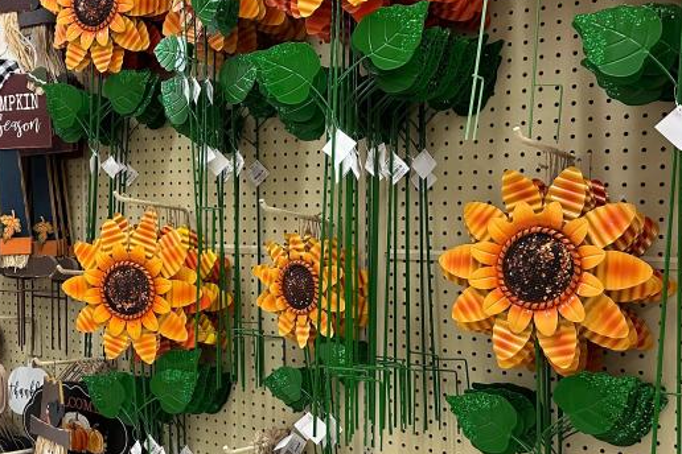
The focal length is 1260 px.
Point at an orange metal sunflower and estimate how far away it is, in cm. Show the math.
Location: (554, 272)
Edge pixels: (443, 269), (660, 275)
Span in pixels = sqrt((660 - 443)**2 + (275 - 269)**2) = 217 px
Physical span ~ 28.5 cm
Distance = focal length * physical span / span in pixels = 1260 * 28.5 / 217 = 165.5 cm
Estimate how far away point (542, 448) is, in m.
1.787
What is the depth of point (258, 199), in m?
2.114
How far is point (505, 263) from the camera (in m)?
1.681
